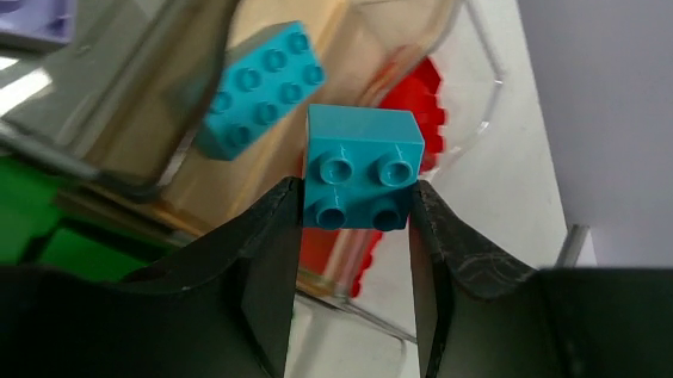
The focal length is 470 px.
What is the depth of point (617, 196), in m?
0.60
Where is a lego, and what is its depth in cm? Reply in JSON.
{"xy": [364, 150], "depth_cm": 12.7}
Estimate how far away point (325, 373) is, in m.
0.26
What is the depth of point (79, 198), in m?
0.12
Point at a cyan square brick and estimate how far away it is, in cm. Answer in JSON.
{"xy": [269, 78], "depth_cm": 19.6}
